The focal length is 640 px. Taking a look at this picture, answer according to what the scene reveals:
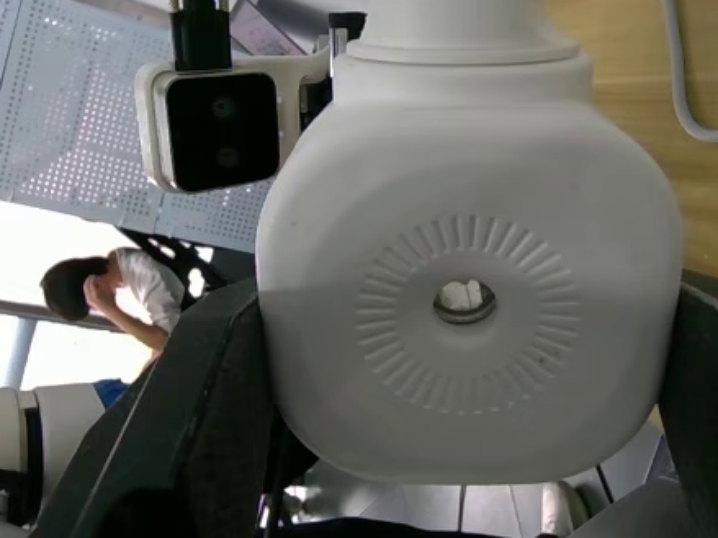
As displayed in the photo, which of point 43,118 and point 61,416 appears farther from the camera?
point 43,118

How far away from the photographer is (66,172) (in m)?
1.352

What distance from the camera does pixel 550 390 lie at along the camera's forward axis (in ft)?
0.288

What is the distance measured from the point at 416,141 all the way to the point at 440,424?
41 mm

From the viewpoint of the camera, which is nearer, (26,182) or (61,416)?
(61,416)

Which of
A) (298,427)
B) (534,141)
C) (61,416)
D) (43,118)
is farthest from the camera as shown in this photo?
(43,118)

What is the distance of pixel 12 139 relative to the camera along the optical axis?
1.302m

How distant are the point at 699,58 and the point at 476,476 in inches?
13.71

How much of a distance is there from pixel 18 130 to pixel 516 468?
1431mm

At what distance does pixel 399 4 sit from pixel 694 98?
1.101 feet

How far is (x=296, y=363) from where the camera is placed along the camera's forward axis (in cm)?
9.0

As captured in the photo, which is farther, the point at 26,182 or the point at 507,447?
the point at 26,182

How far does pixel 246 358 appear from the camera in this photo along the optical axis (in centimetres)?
8.4

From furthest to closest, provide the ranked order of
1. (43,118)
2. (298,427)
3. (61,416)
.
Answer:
(43,118) → (61,416) → (298,427)

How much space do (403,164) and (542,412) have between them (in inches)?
1.61

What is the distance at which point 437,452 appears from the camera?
0.094 meters

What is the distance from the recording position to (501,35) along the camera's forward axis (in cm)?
7.7

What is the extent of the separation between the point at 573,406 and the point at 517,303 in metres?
0.018

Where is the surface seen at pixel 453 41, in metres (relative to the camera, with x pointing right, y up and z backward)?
(0.012, 0.028, -0.077)

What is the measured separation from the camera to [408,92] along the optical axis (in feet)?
0.257

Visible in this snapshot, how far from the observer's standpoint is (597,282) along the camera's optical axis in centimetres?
8.0

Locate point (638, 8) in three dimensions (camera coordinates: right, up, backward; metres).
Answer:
(0.188, 0.174, -0.401)

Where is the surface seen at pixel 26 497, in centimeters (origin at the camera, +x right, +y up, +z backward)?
(-14.8, -10.2, -30.3)
